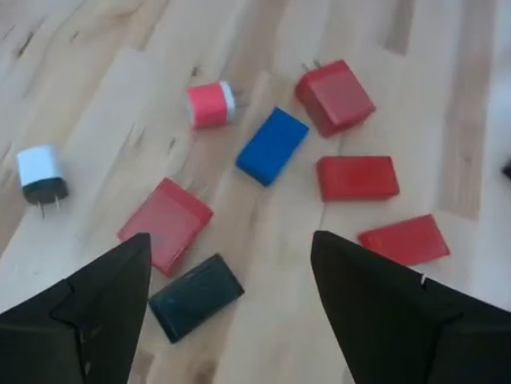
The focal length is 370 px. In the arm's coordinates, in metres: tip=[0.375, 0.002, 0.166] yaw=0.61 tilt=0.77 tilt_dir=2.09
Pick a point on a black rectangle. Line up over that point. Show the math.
Black rectangle: at (196, 297)
Where the gripper would land: (199, 304)
Gap right in the image ≈ -0.002 m
Gap up in the image ≈ 0.005 m
Image right, in the arm's axes = (cos(yaw), sin(yaw)) = (cos(0.61), sin(0.61)) = (0.820, 0.573)
Image up, in the arm's axes = (-sin(yaw), cos(yaw)) = (-0.573, 0.820)
Move = gap right × image right + gap up × image up = -0.002 × (0.820, 0.573) + 0.005 × (-0.573, 0.820) = (-0.005, 0.003) m
Target = tip + move = (0.375, 0.002) + (-0.005, 0.003) = (0.370, 0.005) m
Distance to move = √((-0.005)² + 0.003²) = 0.006 m
Lined up before moving (within 0.02 m)? 0.006 < 0.02, so yes
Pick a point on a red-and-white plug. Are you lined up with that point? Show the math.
Red-and-white plug: at (210, 104)
Where the gripper would land: (199, 304)
Gap right in the image ≈ 0.007 m
Gap up in the image ≈ 0.153 m
Image right, in the arm's axes = (cos(yaw), sin(yaw)) = (cos(0.61), sin(0.61)) = (0.820, 0.573)
Image up, in the arm's axes = (-sin(yaw), cos(yaw)) = (-0.573, 0.820)
Move = gap right × image right + gap up × image up = 0.007 × (0.820, 0.573) + 0.153 × (-0.573, 0.820) = (-0.082, 0.129) m
Target = tip + move = (0.375, 0.002) + (-0.082, 0.129) = (0.293, 0.131) m
Distance to move = √((-0.082)² + 0.129²) = 0.153 m
Lined up (within 0.02 m)? 0.153 ≥ 0.02, so no
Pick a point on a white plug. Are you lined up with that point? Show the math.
White plug: at (43, 175)
Where the gripper would land: (199, 304)
Gap right in the image ≈ -0.113 m
Gap up in the image ≈ 0.084 m
Image right, in the arm's axes = (cos(yaw), sin(yaw)) = (cos(0.61), sin(0.61)) = (0.820, 0.573)
Image up, in the arm's axes = (-sin(yaw), cos(yaw)) = (-0.573, 0.820)
Move = gap right × image right + gap up × image up = -0.113 × (0.820, 0.573) + 0.084 × (-0.573, 0.820) = (-0.141, 0.004) m
Target = tip + move = (0.375, 0.002) + (-0.141, 0.004) = (0.234, 0.006) m
Distance to move = √((-0.141)² + 0.004²) = 0.141 m
Lined up (within 0.02 m)? 0.141 ≥ 0.02, so no
